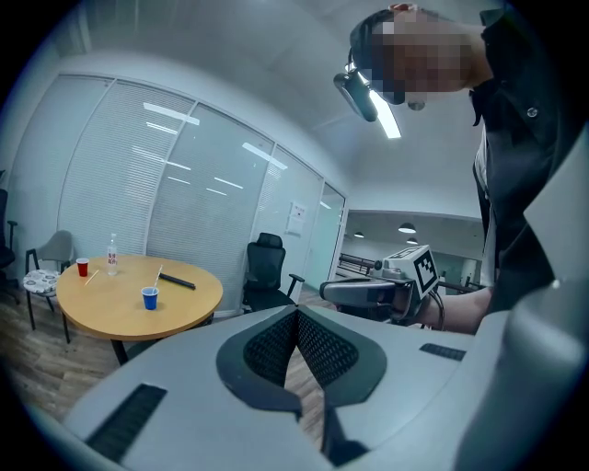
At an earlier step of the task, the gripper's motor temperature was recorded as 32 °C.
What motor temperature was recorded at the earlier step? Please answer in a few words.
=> 32 °C
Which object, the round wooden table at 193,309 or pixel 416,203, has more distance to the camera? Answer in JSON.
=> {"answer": "pixel 416,203"}
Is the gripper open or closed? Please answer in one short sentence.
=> The gripper is closed, with the tips of its fingers meeting.
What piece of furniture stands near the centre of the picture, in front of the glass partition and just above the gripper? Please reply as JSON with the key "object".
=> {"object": "black office chair"}
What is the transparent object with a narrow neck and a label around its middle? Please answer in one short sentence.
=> It is a clear plastic bottle.
